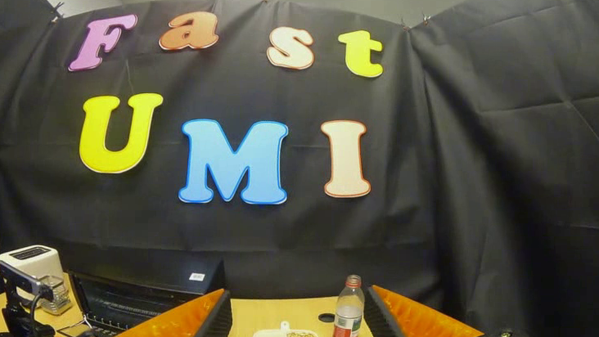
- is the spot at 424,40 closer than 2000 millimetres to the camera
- Yes.
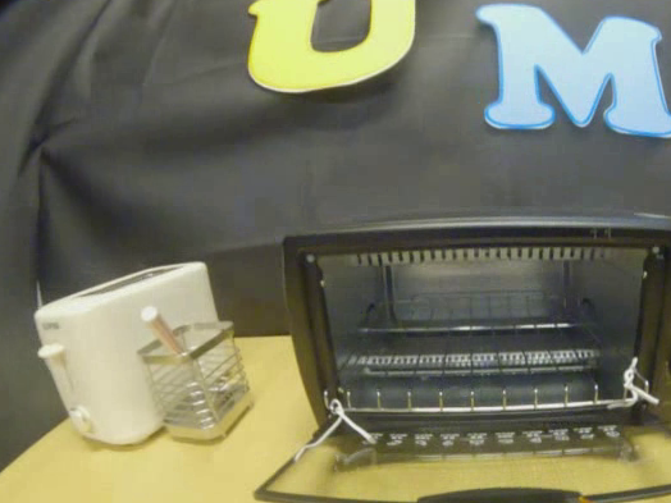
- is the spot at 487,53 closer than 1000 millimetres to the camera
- Yes.
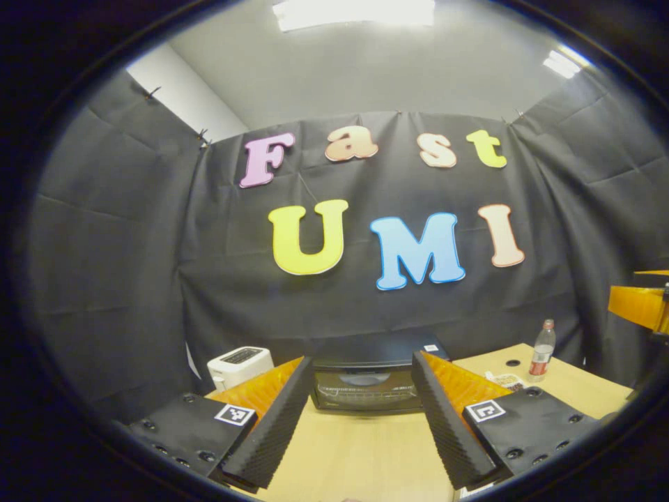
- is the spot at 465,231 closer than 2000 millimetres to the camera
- Yes.
